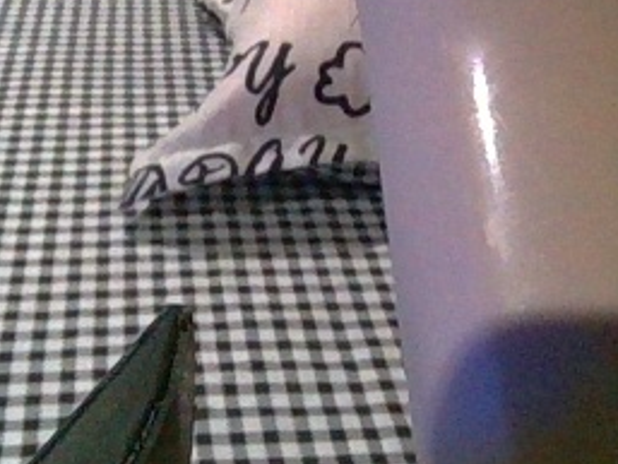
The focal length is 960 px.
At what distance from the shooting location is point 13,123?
0.886m

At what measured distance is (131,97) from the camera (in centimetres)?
94.2

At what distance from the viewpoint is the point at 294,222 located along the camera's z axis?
31.41 inches

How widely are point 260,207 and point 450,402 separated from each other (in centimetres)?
74.1

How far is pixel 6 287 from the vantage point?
0.701 meters

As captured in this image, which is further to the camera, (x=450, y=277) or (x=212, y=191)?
(x=212, y=191)

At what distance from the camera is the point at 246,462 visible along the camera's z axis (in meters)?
0.590

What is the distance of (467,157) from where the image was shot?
0.247 feet

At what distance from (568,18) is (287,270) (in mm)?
674

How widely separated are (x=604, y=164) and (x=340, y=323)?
2.076ft

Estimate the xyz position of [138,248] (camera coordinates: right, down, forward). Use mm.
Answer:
(-133, 12, 753)

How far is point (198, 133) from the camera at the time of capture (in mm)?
751

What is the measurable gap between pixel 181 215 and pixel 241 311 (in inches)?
5.06

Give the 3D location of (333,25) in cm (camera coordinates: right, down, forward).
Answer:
(1.9, -16.8, 76.3)

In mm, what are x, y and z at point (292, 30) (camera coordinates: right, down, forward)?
(-14, -164, 763)

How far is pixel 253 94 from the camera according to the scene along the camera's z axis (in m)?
0.748

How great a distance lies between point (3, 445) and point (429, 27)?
21.98 inches

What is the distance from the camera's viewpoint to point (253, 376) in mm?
651

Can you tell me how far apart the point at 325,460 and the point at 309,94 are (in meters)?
0.294
